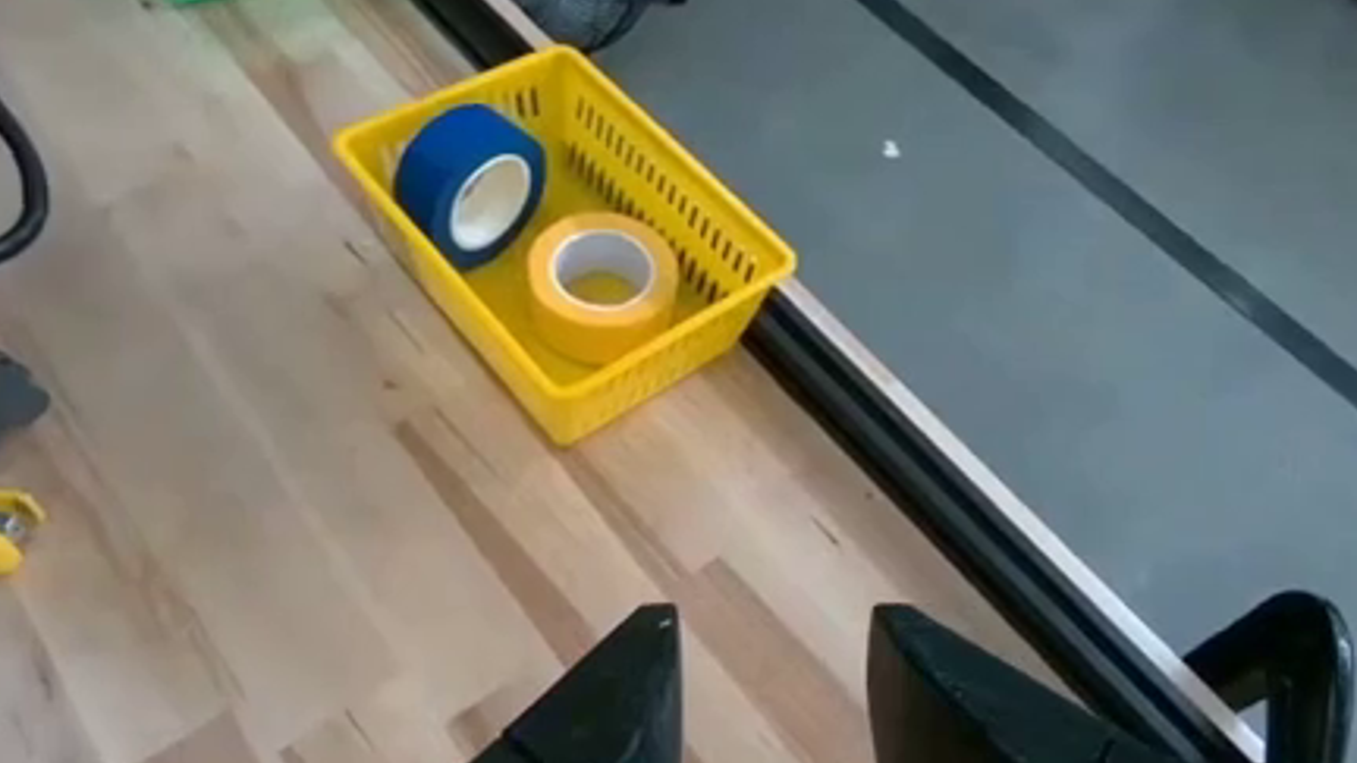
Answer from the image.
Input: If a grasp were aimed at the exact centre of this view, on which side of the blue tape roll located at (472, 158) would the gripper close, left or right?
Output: right
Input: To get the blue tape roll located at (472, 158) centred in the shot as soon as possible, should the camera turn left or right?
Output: left
